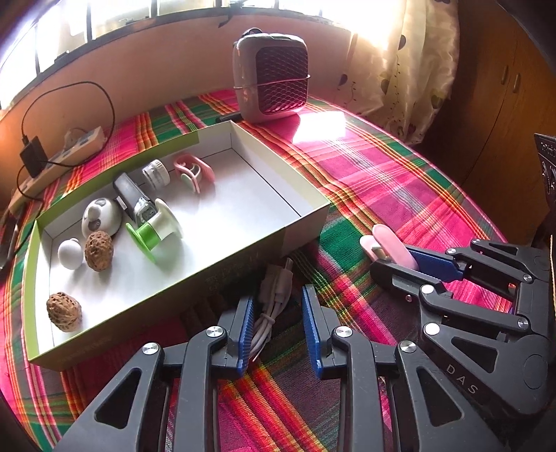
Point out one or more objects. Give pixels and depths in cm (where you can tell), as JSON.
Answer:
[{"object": "coiled white cable", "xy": [269, 313]}, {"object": "open box", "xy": [243, 259], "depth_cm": 11.2}, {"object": "plaid-covered desk", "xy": [365, 181], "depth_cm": 20.1}, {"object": "green spool", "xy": [153, 235], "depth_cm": 12.2}]

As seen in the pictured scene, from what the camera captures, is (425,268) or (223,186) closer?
(425,268)

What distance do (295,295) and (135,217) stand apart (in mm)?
125

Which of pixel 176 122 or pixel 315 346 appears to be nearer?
pixel 315 346

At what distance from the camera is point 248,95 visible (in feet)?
0.742

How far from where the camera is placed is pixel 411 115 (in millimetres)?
526

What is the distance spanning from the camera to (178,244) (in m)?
0.144

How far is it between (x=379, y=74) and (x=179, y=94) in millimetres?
547

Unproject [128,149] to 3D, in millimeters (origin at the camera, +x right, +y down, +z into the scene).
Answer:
(-213, -124, 233)

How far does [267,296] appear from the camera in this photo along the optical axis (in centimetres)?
12.0

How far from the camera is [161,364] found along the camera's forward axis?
0.061m

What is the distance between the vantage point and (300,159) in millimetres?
215

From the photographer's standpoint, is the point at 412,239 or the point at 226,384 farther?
the point at 412,239

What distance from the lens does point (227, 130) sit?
20.0 cm

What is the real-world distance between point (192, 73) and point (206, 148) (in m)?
0.311

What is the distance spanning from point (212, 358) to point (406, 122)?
30.88 inches

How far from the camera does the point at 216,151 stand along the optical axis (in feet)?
0.690

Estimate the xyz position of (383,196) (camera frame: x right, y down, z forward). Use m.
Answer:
(0.104, -0.039, 0.191)
